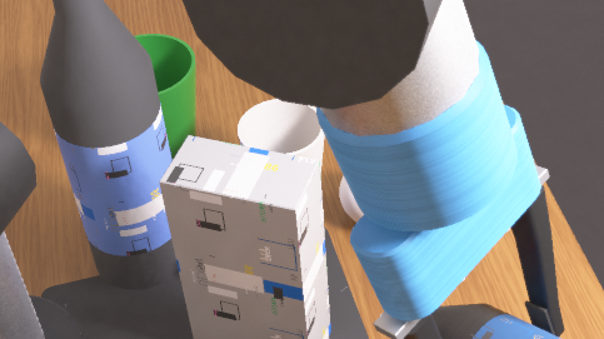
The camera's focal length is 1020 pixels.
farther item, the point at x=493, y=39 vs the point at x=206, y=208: the point at x=493, y=39
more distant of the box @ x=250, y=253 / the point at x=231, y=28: the box @ x=250, y=253
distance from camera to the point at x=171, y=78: 89.0 centimetres
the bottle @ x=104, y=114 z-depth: 67.1 centimetres
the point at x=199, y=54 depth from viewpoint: 100.9 centimetres
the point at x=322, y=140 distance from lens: 78.2 centimetres
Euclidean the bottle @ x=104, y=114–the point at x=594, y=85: 182.7 centimetres
